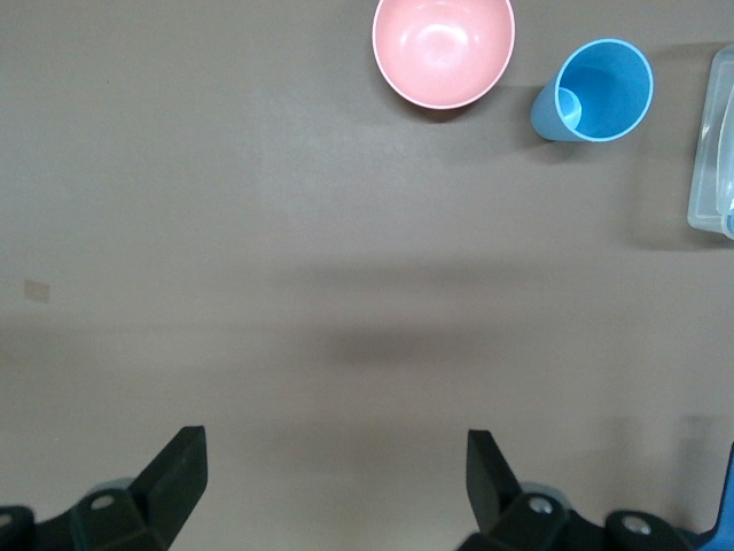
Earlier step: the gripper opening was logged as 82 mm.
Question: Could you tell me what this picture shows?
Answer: Seen from above, a plain greyish surface holds a pink bowl, a blue cup and part of a clear bluish container near the top and right, with dark gripper fingers at the bottom.

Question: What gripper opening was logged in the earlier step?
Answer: 82 mm

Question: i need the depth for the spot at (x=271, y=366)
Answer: 0.54 m

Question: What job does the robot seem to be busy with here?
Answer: Unclear, perhaps handling tableware

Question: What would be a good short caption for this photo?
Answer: Gripper facing colourful tableware

